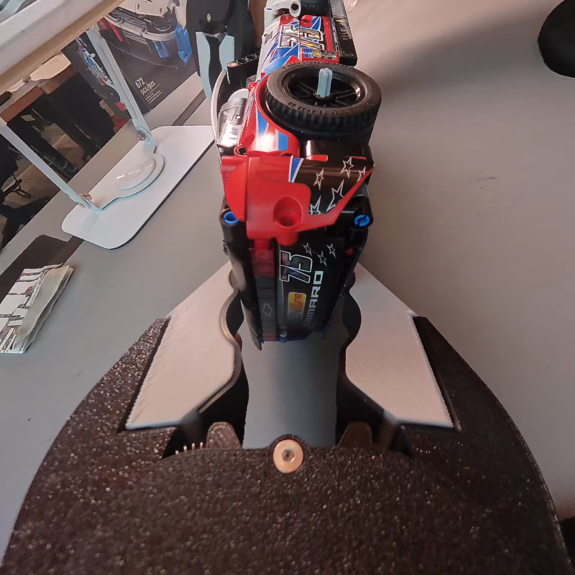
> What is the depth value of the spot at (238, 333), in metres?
Somewhere near 0.206 metres.
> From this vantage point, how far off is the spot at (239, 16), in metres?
I'd say 0.253 metres.
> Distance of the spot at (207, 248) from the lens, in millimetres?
It's 266 millimetres away.
